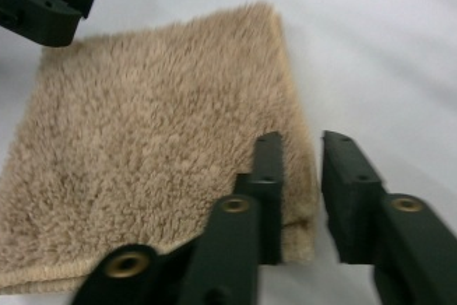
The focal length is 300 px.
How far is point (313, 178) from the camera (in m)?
0.099
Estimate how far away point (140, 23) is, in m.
0.196
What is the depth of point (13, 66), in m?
0.188
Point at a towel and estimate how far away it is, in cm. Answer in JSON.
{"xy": [157, 100], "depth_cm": 13.7}
